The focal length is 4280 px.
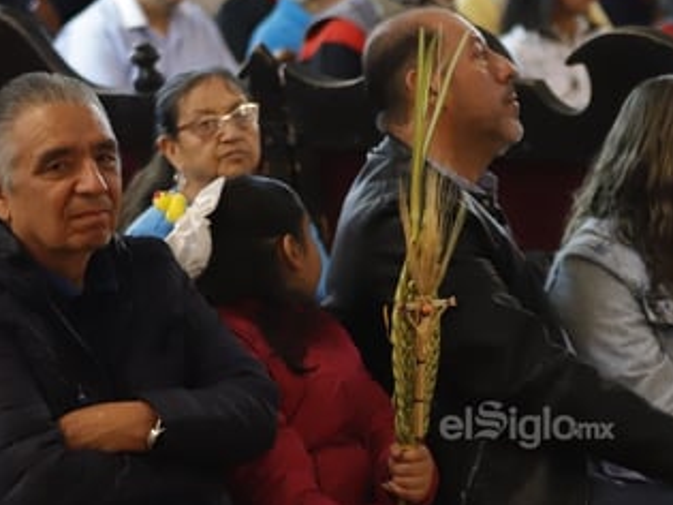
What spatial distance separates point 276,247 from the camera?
617cm

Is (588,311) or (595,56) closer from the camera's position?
(588,311)

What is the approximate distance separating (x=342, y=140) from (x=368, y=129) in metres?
0.11

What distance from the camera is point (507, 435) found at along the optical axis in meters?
6.30

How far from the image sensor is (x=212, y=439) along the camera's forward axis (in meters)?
5.68

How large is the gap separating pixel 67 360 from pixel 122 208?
47.5 inches

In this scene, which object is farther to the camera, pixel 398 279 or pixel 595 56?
pixel 595 56

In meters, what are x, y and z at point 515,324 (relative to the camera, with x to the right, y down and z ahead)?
(0.26, 0.11, 6.28)

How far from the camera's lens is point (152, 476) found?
5.65 meters

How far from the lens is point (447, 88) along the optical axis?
250 inches

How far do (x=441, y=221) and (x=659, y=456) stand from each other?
47cm

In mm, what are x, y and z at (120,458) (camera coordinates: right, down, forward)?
(-283, 271, 5625)

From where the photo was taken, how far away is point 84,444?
5613mm

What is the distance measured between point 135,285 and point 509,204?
2342 mm

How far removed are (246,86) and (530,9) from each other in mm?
1577

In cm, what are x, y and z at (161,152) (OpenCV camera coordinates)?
(-28, -16, 689)

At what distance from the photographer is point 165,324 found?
231 inches

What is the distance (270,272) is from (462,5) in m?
5.20

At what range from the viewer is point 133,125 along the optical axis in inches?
345

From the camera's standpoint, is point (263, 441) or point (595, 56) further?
point (595, 56)

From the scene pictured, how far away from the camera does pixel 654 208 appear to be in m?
6.54
